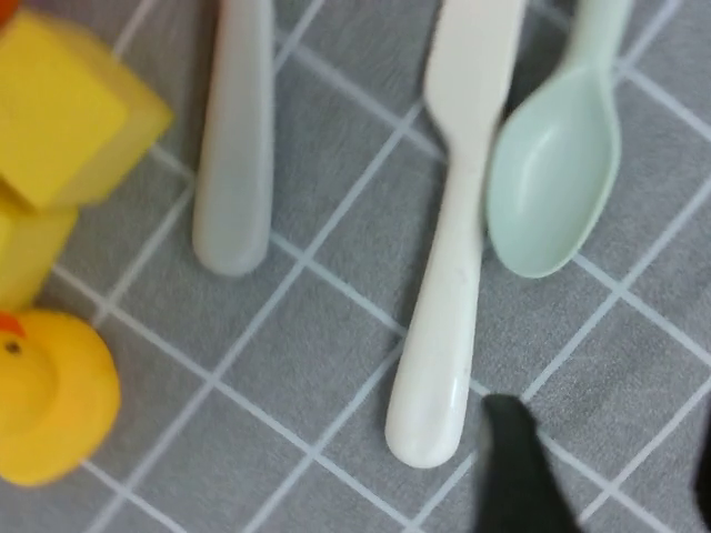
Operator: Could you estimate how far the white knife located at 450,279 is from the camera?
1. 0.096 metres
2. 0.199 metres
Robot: 2
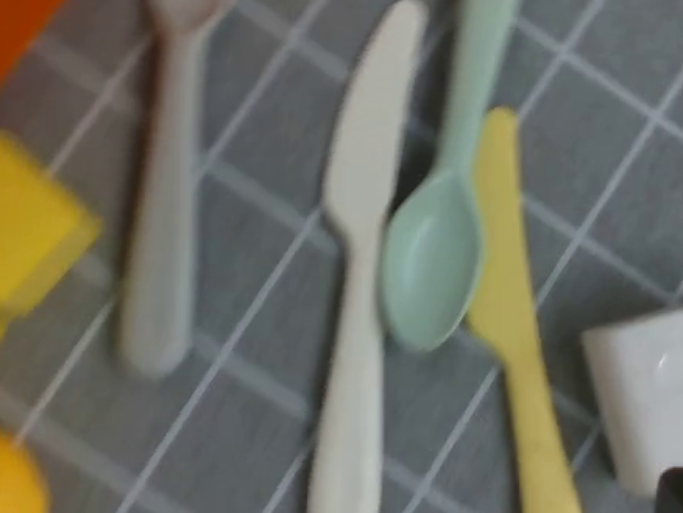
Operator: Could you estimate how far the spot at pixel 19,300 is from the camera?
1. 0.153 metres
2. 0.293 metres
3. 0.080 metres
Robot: 2
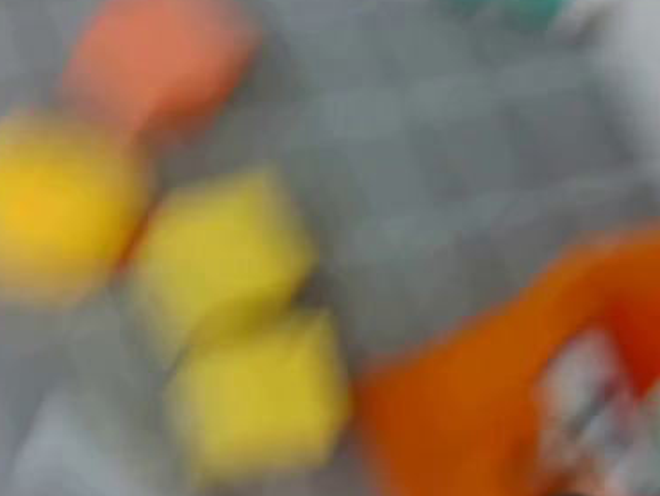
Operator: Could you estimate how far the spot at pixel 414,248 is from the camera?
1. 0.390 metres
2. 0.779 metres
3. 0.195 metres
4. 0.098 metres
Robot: 1
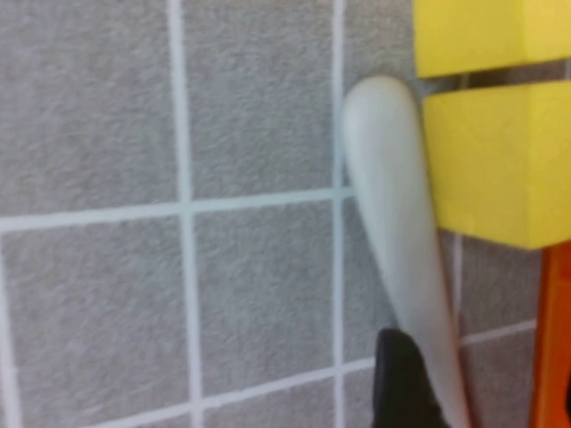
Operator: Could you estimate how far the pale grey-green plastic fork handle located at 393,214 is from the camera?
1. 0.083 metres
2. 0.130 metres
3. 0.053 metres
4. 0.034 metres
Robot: 2
